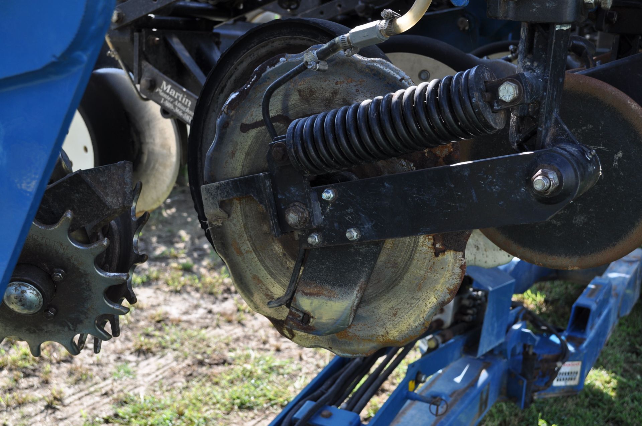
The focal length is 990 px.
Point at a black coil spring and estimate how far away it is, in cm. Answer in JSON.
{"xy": [393, 123], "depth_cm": 115.3}
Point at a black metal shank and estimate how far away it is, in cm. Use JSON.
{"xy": [429, 195], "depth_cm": 117.9}
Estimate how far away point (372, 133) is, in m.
1.166
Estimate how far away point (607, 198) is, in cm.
133.2
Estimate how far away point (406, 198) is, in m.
1.192
